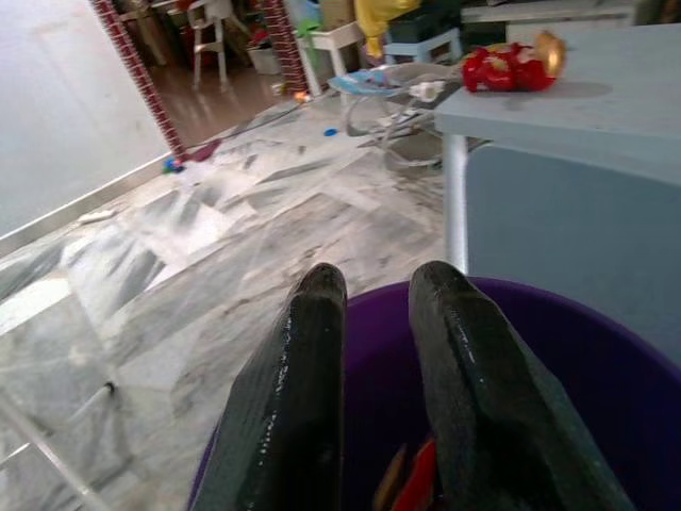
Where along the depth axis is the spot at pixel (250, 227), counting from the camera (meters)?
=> Estimated at 1.623 m.
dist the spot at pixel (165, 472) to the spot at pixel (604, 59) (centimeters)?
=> I'd say 126.5 cm.
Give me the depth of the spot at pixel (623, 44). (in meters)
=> Approximately 0.899 m.
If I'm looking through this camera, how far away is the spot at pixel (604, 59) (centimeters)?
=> Close to 86.6 cm.
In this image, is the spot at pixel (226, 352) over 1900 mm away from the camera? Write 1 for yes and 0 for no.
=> 0
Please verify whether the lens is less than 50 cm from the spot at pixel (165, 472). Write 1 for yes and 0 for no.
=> 0
